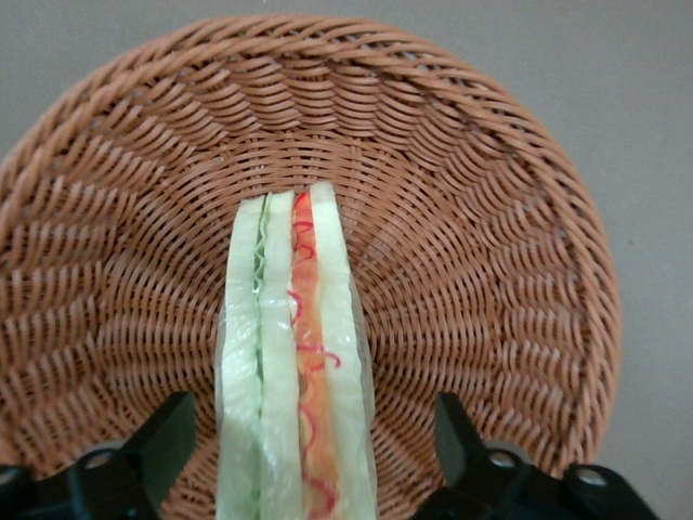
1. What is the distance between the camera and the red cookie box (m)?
No red cookie box in this image
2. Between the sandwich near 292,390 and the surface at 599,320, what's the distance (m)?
Around 0.139 m
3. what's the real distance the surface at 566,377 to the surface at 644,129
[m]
Around 0.148 m
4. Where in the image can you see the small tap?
Not in the image
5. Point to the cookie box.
Not visible
